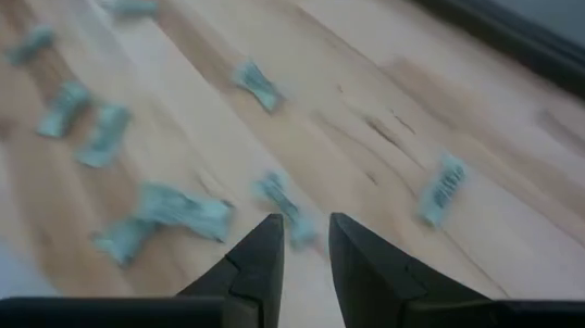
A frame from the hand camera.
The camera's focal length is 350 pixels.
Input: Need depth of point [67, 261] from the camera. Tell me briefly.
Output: 22.5 cm or so.
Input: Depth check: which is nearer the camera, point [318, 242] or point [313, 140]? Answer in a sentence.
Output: It looks like point [318, 242] is nearer.
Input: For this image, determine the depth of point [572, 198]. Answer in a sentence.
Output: I'd say 24.6 cm.
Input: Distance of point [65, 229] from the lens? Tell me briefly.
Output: Maybe 23.7 cm.
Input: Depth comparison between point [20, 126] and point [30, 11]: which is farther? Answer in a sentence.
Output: Point [30, 11] lies farther out.
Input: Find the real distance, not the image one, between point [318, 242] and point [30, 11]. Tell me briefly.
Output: Straight line: 41.3 cm.
